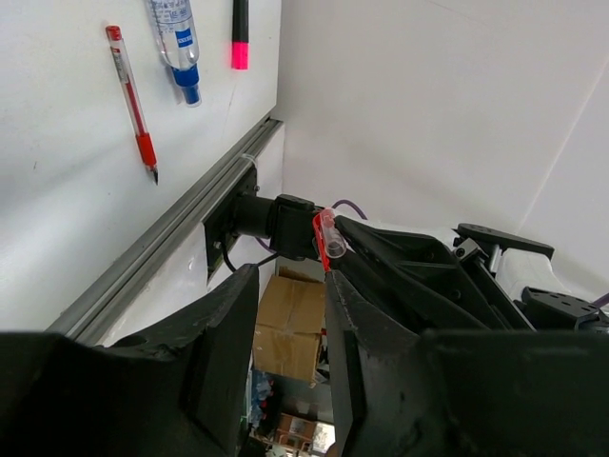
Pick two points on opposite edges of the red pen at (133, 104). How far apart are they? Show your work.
Real size ≈ 13.4 cm
Edges: (111, 25), (155, 182)
Size in pixels = √((155 - 111)² + (182 - 25)²) = 163 px
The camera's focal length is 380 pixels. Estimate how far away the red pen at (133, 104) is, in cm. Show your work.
Distance = focal length · real size / size in pixels = 380 · 13.4 / 163 = 31.2 cm
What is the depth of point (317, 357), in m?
0.891
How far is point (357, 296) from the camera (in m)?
0.107
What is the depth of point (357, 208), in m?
0.864
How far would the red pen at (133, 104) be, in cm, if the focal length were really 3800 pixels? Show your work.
Distance = focal length · real size / size in pixels = 3800 · 13.4 / 163 = 312.4 cm
